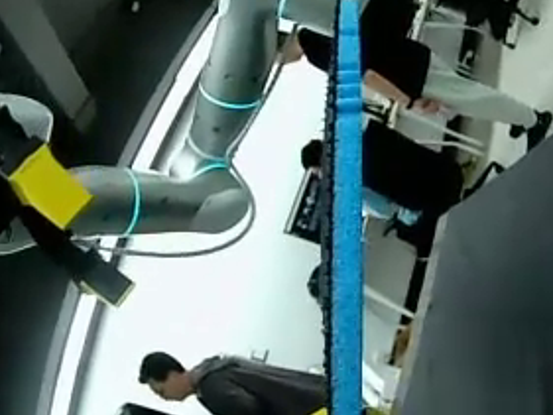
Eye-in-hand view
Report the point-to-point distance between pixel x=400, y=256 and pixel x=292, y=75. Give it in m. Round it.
About 2.0 m
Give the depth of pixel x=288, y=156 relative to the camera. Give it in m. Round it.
About 3.6 m
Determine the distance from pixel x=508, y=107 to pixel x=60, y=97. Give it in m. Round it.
About 2.8 m
